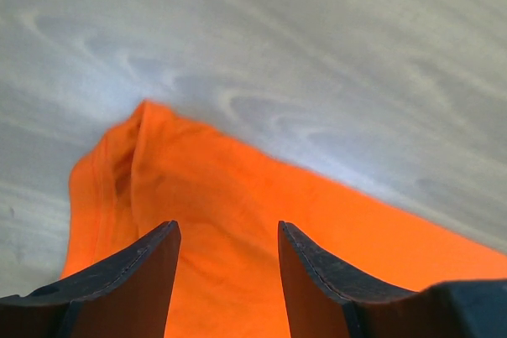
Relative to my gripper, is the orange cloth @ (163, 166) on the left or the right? left
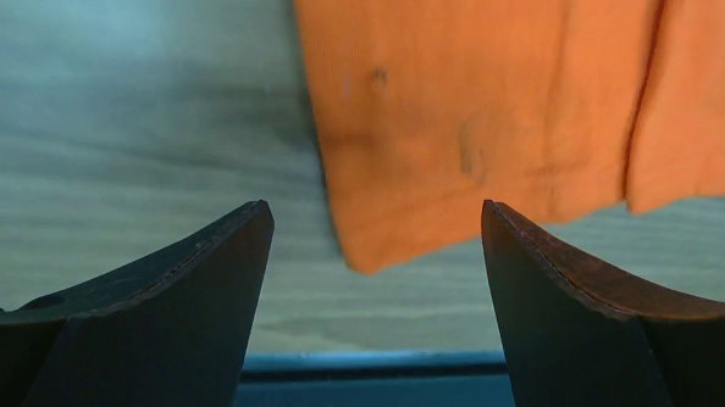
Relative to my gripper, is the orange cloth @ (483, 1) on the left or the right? right
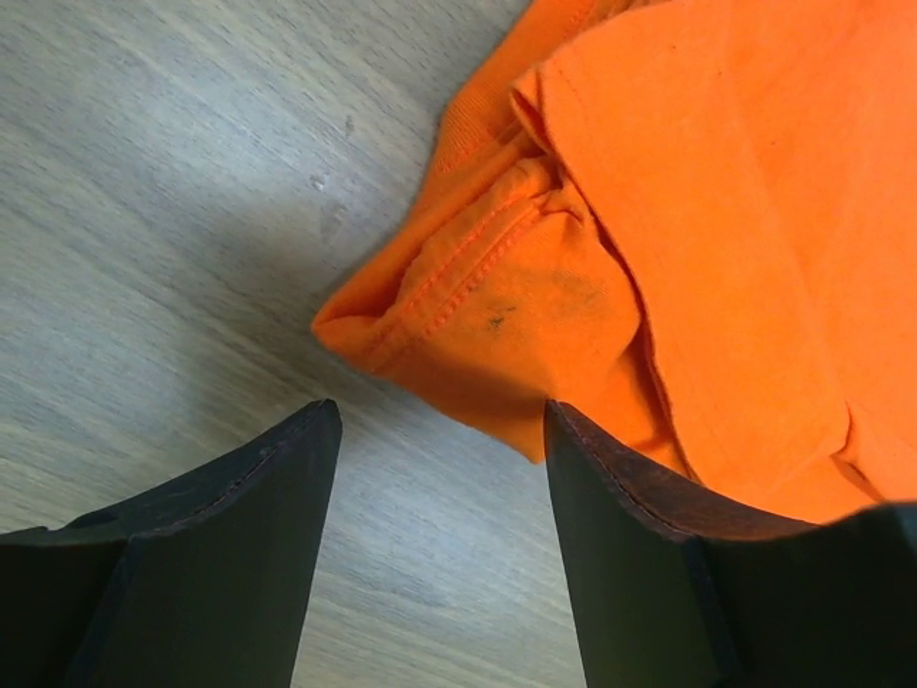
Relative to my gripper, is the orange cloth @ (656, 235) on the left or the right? right
